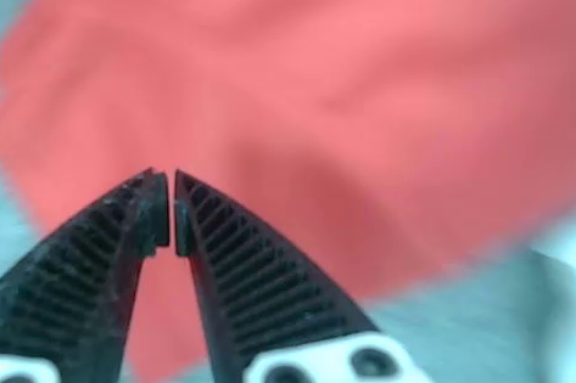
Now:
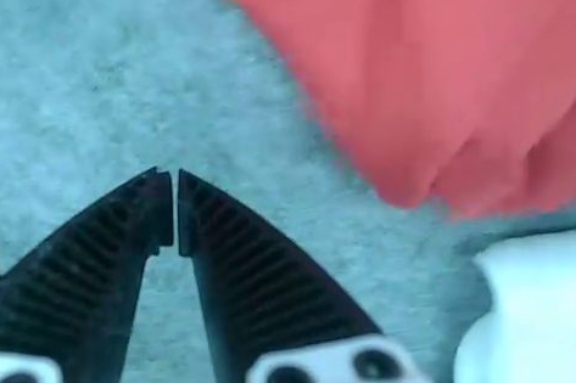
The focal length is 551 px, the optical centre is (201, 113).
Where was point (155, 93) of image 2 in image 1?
hidden
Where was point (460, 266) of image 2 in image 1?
[542, 281]
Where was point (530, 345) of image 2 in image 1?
out of view
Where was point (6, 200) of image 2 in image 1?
hidden
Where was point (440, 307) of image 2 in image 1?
[535, 333]
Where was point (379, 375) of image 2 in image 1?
on the gripper
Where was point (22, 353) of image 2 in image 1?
on the gripper
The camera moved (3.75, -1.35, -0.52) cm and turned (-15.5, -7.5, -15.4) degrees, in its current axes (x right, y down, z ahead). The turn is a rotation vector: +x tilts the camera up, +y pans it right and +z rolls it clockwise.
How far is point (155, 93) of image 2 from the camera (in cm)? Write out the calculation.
In image 1: hidden, so can't triangulate
Depth: about 17.0 cm
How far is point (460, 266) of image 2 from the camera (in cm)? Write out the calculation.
In image 1: (542, 281)
Lens distortion: small
Without the rotation = (542, 281) rotated by (15.5, 7.5, 15.4) degrees = (582, 230)
Parallax in x = 582 - 460 = 122 px
Pixels from centre = 582 - 201 = 381 px
Depth = (focal length * move right - pixels from centre * move ahead) / parallax = (551 * 3.75 - 381 * (-0.52)) / 122 = (2066.25 - (-198.12)) / 122 = 2264.37 / 122 = 18.6 cm
